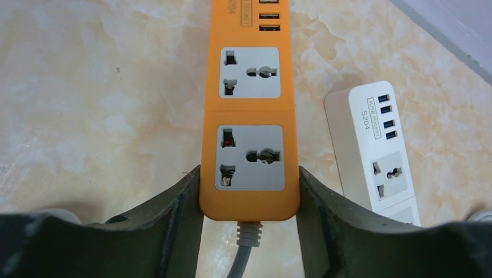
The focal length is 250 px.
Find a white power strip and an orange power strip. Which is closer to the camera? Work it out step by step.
White power strip: pixel (380, 145), depth: about 20.2 cm
Orange power strip: pixel (249, 110), depth: about 13.4 cm
Compare the depths: 13.4 < 20.2
Closer: orange power strip
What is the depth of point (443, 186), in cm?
26.9
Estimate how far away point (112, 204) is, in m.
0.169
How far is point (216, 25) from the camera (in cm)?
15.1
